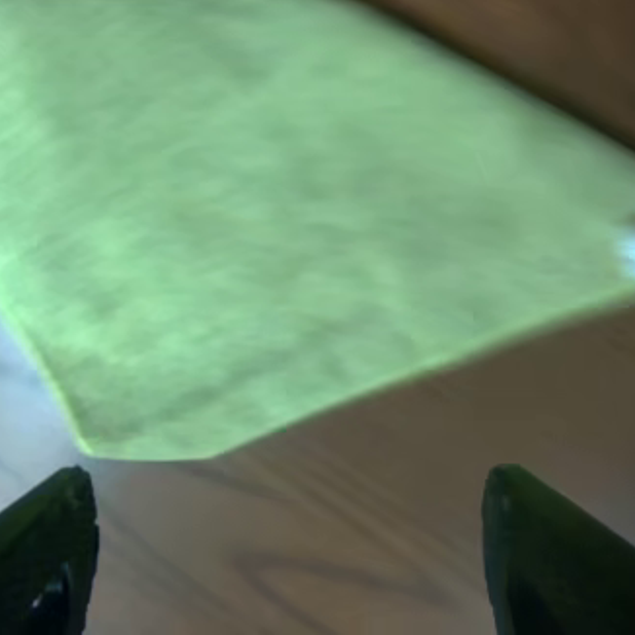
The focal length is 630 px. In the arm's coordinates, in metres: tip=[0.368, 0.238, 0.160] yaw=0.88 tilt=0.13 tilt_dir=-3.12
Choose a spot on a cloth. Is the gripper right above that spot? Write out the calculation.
Cloth: pixel (258, 205)
Where the gripper would land: (318, 229)
Offset right in the image: about -0.025 m
Offset up in the image: about 0.009 m
Image right, in the arm's axes = (cos(yaw), sin(yaw)) = (cos(0.88), sin(0.88)) = (0.637, 0.771)
Image up, in the arm's axes = (-sin(yaw), cos(yaw)) = (-0.771, 0.637)
Move = offset right * image right + offset up * image up = -0.025 * (0.637, 0.771) + 0.009 * (-0.771, 0.637) = (-0.023, -0.014) m
New position = tip + move = (0.368, 0.238) + (-0.023, -0.014) = (0.345, 0.224) m
Length of the move = sqrt((-0.023)^2 + (-0.014)^2) = 0.027 m
Lined up (within 0.02 m)? 0.027 >= 0.02, so no
